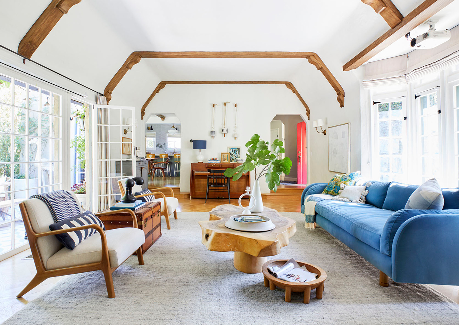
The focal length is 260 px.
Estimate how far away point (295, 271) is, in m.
1.935
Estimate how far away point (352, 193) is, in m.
3.559
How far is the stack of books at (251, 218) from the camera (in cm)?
224.2
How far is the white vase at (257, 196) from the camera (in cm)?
261.1
